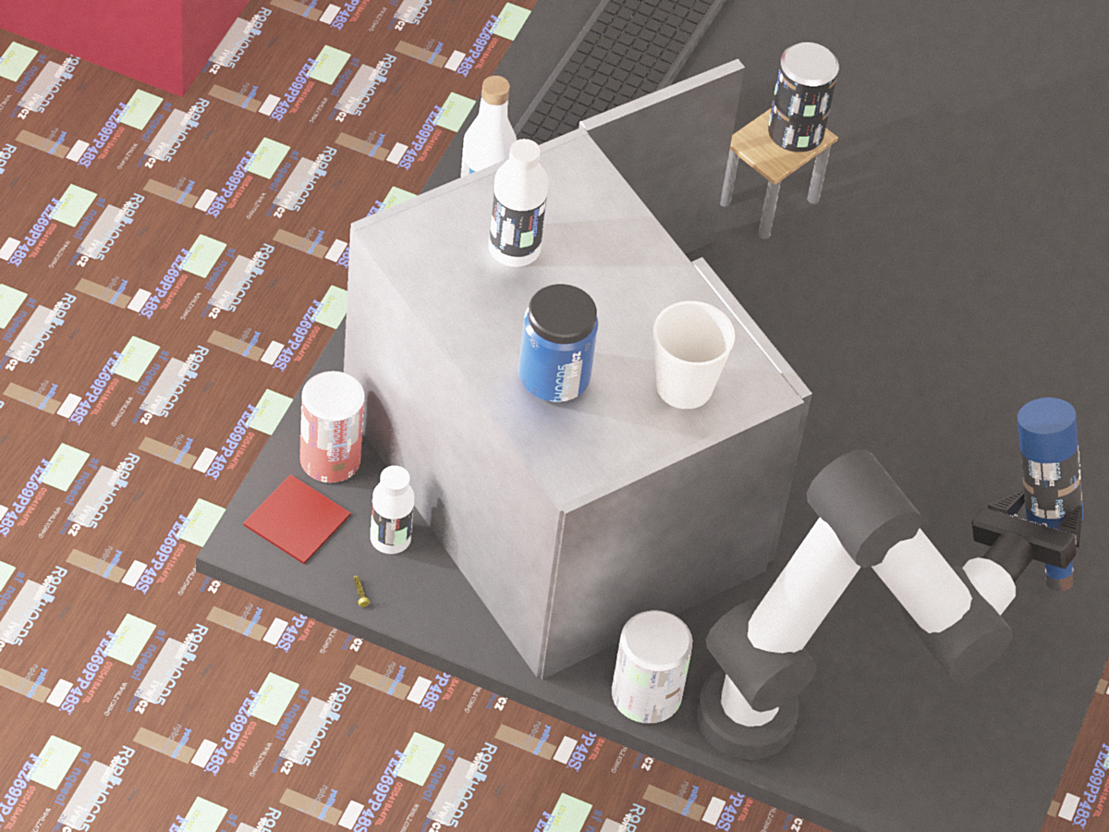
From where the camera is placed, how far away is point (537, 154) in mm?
3425

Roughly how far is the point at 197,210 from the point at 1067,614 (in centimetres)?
166.7

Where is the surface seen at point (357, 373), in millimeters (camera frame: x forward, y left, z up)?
(3703, 215, 47)

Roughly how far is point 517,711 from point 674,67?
87.5 cm

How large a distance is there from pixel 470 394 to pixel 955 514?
0.635 m

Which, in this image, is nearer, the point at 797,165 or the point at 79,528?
the point at 797,165

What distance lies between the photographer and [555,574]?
3434 mm

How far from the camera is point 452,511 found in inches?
142.29

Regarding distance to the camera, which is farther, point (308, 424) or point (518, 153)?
point (308, 424)

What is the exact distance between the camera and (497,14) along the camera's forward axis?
5.144 metres

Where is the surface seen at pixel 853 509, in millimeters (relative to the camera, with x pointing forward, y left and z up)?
(3318, -292, -92)

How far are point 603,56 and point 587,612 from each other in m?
0.864

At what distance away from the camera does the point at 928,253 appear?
3.986 meters

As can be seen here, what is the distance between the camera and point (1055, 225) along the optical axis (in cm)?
402.9

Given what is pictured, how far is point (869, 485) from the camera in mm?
3326

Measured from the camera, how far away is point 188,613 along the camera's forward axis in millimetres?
4451

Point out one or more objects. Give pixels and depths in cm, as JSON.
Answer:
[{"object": "cup", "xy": [690, 352], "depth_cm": 345.4}, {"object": "bottle", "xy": [518, 206], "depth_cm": 345.5}]

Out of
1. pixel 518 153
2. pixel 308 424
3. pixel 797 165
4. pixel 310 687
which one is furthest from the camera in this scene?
pixel 310 687
